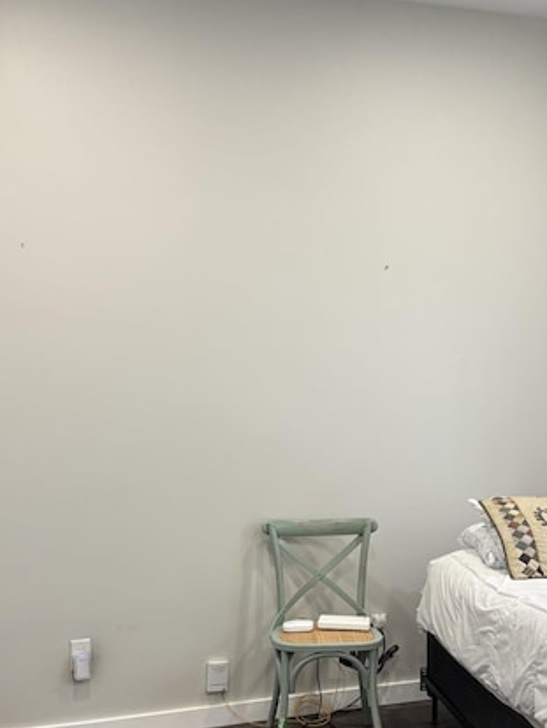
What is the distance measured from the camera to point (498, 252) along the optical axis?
14.9 ft

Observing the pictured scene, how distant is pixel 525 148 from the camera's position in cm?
460

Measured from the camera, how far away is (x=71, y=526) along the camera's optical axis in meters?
3.89

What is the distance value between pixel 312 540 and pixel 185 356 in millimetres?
910

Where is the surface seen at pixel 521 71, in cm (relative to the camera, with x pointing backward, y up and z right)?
(-459, 121, 104)

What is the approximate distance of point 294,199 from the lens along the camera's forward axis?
4253 millimetres

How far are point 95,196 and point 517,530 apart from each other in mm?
1991

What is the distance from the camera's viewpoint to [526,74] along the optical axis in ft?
15.1

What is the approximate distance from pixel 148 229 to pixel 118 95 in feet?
1.59

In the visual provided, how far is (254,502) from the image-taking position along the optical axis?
13.6 ft

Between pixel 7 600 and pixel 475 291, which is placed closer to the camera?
pixel 7 600

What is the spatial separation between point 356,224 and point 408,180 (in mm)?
297

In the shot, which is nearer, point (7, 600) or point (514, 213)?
point (7, 600)

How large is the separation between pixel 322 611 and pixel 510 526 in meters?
0.90

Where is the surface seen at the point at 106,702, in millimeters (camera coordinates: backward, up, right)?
(-3904, -1307, -649)

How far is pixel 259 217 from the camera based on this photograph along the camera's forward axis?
420 centimetres

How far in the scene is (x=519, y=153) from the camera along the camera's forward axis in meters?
4.59

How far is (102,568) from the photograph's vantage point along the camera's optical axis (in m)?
3.93

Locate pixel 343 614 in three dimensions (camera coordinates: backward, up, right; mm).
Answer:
(-4179, -1026, 289)

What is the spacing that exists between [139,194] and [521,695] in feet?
7.48
